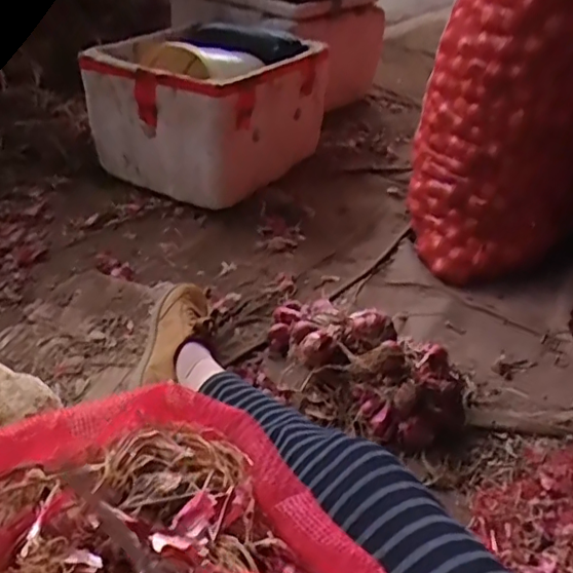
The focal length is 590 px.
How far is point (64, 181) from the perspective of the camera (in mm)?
1555

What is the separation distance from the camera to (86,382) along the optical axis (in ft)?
3.112

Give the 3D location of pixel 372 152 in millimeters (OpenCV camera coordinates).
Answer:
(293, -458, 2026)

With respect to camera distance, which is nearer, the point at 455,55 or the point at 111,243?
the point at 455,55

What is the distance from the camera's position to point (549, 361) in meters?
1.142

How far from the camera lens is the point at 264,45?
1537 mm

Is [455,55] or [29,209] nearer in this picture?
[455,55]

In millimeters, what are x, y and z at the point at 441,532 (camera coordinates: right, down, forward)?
(125, 199, 479)

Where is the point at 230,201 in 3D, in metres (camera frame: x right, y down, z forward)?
(-0.134, -0.203, 1.419)

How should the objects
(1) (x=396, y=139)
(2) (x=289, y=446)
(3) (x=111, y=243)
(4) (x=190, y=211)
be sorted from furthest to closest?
(1) (x=396, y=139) → (4) (x=190, y=211) → (3) (x=111, y=243) → (2) (x=289, y=446)

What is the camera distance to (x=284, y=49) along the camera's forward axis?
5.012 feet

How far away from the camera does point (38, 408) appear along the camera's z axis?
0.518m

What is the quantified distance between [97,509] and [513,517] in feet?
1.971

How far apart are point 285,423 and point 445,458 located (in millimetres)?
337

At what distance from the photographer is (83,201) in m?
1.511

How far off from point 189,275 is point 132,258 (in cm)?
15.1

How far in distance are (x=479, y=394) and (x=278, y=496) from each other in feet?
2.197

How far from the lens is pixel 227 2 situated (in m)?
1.806

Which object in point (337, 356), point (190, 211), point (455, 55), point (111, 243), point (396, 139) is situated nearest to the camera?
point (337, 356)

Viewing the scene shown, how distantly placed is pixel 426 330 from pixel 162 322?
0.541m

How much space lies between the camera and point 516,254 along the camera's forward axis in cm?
131.0

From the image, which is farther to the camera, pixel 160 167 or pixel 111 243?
pixel 160 167

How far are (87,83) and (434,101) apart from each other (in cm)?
82.0
